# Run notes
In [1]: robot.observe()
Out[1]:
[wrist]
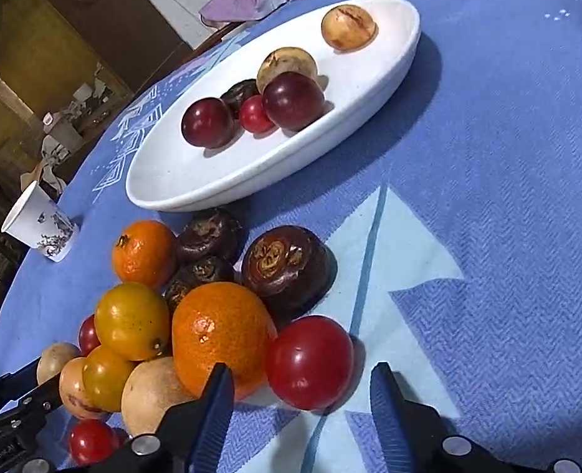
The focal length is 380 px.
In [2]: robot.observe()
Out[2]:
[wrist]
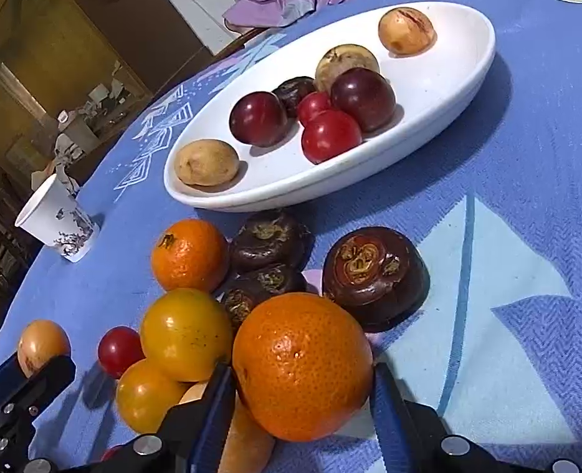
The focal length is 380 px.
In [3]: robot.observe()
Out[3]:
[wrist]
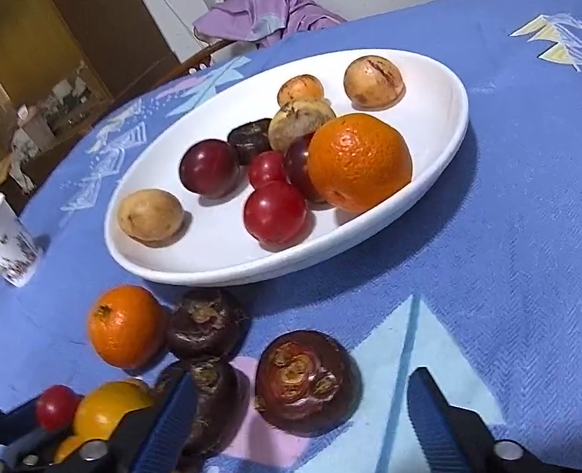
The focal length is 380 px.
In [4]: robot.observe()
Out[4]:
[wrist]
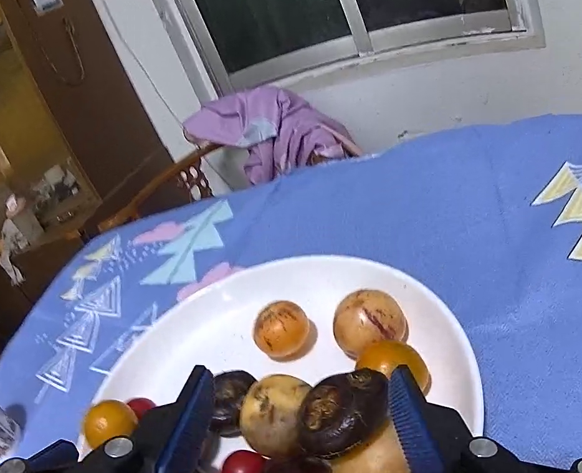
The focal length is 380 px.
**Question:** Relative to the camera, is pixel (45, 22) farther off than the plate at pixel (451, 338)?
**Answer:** yep

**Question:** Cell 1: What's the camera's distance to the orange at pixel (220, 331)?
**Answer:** ~13.1 cm

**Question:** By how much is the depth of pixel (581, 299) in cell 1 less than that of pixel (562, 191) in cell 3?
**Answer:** 6.7 cm

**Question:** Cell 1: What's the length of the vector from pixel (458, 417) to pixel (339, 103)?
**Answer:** ~20.3 cm

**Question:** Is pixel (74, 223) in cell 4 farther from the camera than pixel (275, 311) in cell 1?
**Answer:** yep

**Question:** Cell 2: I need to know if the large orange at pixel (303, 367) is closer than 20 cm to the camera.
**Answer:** yep

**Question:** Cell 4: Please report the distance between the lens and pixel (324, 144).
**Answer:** ~78.9 cm

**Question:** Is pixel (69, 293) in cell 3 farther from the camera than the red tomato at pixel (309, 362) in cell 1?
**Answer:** yep

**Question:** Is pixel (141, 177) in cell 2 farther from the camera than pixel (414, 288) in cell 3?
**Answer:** yep

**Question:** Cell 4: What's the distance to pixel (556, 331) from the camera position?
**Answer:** ~19.1 cm

